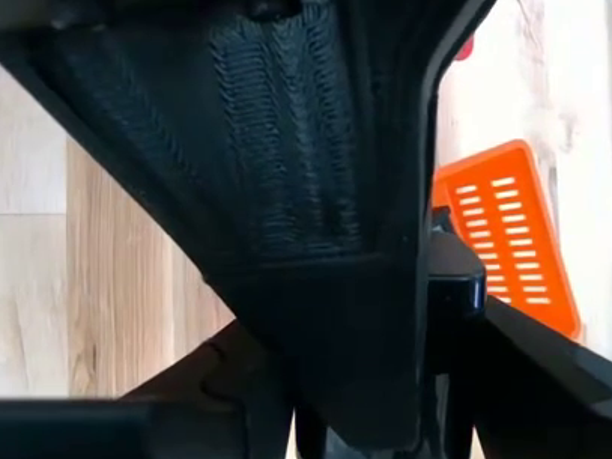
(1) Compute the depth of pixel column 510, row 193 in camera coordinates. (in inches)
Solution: About 10.3 in.
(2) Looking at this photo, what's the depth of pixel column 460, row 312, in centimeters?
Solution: About 8.1 cm.
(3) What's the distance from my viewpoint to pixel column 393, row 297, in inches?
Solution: About 2.4 in.
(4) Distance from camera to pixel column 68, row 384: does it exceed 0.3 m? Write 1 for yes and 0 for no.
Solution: 0
